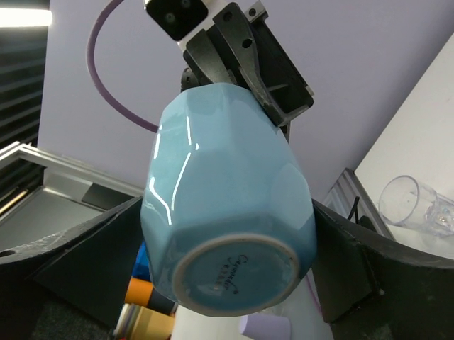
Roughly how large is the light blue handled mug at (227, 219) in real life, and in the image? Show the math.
True size ≈ 11.8 cm
Endpoints: (203, 86), (245, 313)
Apparent size = √((245 - 203)² + (313 - 86)²) = 231 px
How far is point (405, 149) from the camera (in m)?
0.598
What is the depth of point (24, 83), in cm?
225.0
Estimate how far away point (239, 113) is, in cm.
13.1
